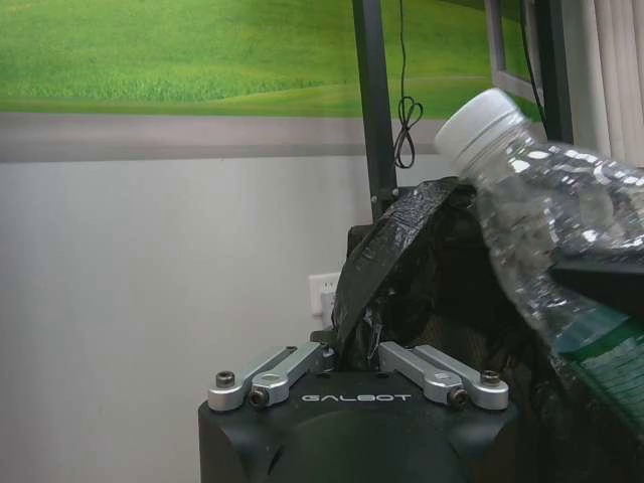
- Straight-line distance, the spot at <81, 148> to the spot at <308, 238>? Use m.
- Roughly 0.453 metres
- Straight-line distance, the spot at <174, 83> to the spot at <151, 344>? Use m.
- Roughly 0.499 metres
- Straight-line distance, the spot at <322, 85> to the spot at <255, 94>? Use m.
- Roughly 0.153 metres
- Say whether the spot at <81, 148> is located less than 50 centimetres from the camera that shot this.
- No
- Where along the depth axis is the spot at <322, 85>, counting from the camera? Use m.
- Roughly 0.865 metres
